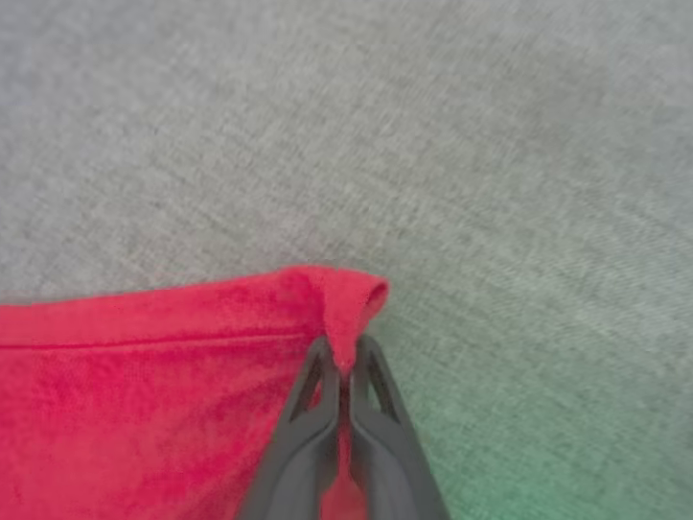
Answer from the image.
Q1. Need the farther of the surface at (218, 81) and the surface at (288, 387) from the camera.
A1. surface at (218, 81)

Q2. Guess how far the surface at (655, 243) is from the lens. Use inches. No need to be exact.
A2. 4

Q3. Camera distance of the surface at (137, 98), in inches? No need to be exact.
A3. 5

